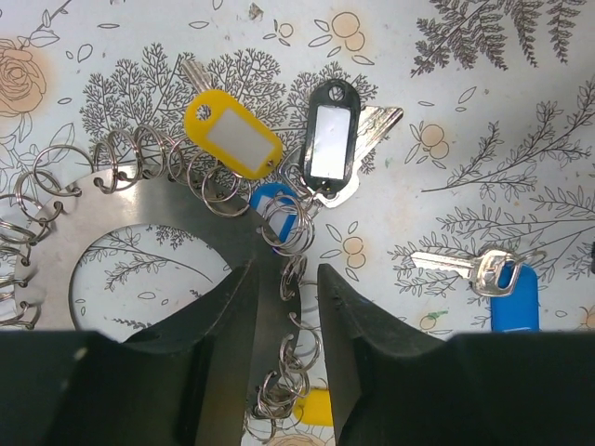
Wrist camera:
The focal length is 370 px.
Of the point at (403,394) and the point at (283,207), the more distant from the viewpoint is the point at (283,207).
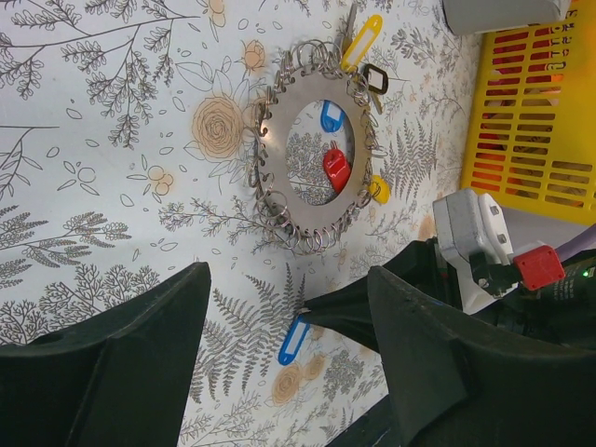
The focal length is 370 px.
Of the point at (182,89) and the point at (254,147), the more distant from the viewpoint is the point at (254,147).
